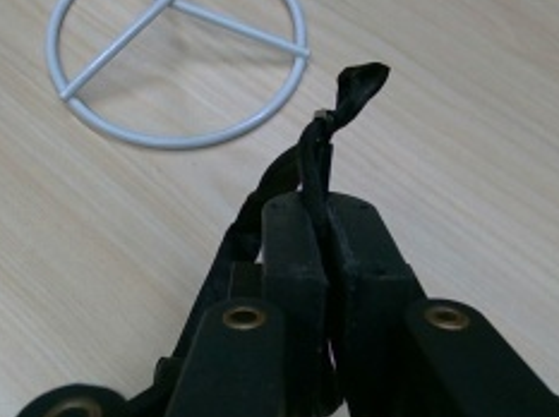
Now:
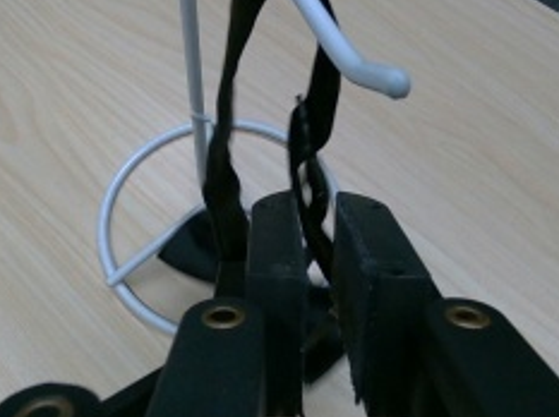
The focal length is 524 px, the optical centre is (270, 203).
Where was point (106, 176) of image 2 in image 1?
[50, 1]
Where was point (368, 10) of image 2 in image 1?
out of view
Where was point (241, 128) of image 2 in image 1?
out of view
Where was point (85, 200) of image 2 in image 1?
[29, 25]
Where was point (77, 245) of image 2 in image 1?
[25, 68]
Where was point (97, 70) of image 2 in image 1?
out of view
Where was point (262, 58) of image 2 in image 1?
out of view
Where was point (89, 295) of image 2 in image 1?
[43, 114]
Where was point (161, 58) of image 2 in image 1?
out of view
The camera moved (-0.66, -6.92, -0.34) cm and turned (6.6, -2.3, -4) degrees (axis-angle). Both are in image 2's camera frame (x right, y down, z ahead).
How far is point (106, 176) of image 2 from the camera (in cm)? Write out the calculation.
In image 1: (50, 1)
Lens distortion: small
Without the rotation = (50, 1) rotated by (-6.6, 2.3, 4) degrees = (94, 57)
Shift in y = 57 - 176 = -119 px
Pixels from centre = 57 - 203 = -146 px
Depth = (focal length × move down - pixels from centre × move ahead) / shift = (524 × (-6.92) - (-146) × (-0.34)) / (-119) = (-3626.08 - 49.64) / (-119) = -3675.72 / (-119) = 30.9 cm
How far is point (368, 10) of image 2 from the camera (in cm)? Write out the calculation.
In image 1: out of view, so can't triangulate
Depth ≈ 38.5 cm
